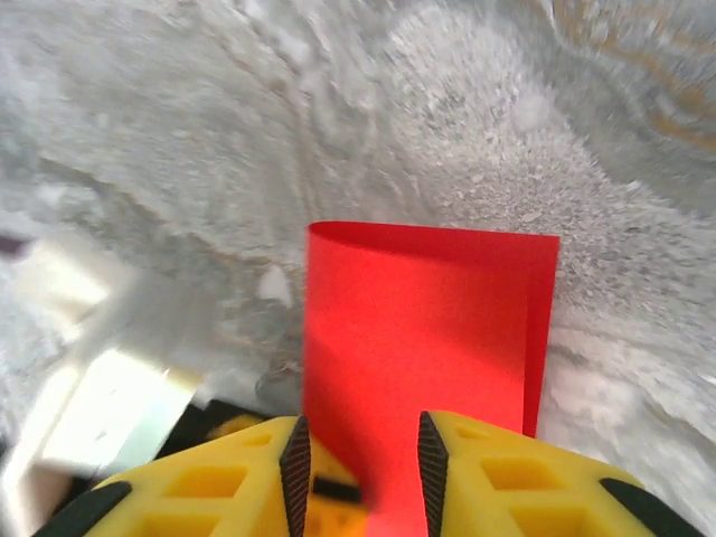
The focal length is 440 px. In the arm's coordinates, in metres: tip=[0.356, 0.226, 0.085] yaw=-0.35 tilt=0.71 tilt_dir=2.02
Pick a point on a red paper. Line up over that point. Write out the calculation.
Red paper: pixel (429, 318)
Going straight down, the gripper lands at: (451, 384)
Offset right in the image: about -0.003 m
Offset up in the image: about 0.021 m
Image right, in the arm's axes = (cos(yaw), sin(yaw)) = (cos(-0.35), sin(-0.35)) = (0.939, -0.343)
Image up, in the arm's axes = (-sin(yaw), cos(yaw)) = (0.343, 0.939)
Move = offset right * image right + offset up * image up = -0.003 * (0.939, -0.343) + 0.021 * (0.343, 0.939) = (0.004, 0.021) m
Target = tip + move = (0.356, 0.226) + (0.004, 0.021) = (0.360, 0.247) m
Distance to move = sqrt(0.004^2 + 0.021^2) = 0.021 m
Lined up before the move (within 0.02 m)? 0.021 >= 0.02, so no
